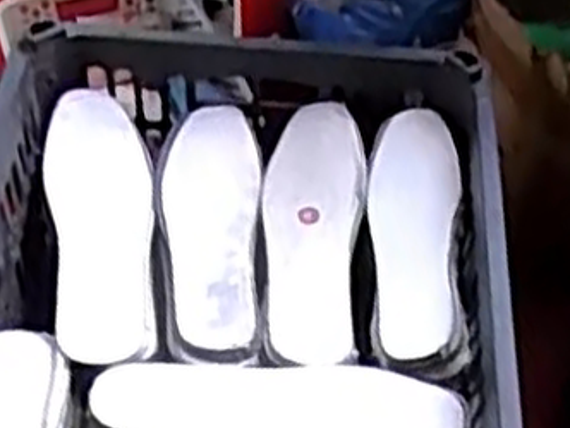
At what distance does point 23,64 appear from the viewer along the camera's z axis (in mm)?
867

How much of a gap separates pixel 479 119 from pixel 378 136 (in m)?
0.086

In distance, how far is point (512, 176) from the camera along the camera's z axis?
97.3 cm

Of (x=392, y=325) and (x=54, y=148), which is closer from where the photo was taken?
(x=392, y=325)

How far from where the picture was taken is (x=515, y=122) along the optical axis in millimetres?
943

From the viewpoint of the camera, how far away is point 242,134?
87.9 cm

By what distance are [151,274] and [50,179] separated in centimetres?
10.8

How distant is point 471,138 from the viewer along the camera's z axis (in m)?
0.845

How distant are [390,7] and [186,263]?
0.360 meters

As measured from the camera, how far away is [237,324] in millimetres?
786

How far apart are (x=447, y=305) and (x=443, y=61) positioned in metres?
0.194

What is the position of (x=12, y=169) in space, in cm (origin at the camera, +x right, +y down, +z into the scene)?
(-18.4, -3.0, 84.4)

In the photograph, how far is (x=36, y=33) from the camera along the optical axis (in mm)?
863

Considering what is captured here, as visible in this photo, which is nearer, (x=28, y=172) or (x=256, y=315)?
(x=256, y=315)

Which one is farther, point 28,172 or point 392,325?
point 28,172

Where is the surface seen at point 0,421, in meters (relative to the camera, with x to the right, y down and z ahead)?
(-0.168, 0.124, 0.736)

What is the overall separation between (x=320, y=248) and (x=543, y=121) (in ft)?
0.731

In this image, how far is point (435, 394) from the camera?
2.452 feet

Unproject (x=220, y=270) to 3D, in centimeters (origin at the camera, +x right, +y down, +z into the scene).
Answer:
(-4.3, 3.9, 82.1)

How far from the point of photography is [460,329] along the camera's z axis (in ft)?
2.532

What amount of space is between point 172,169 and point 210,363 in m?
0.162
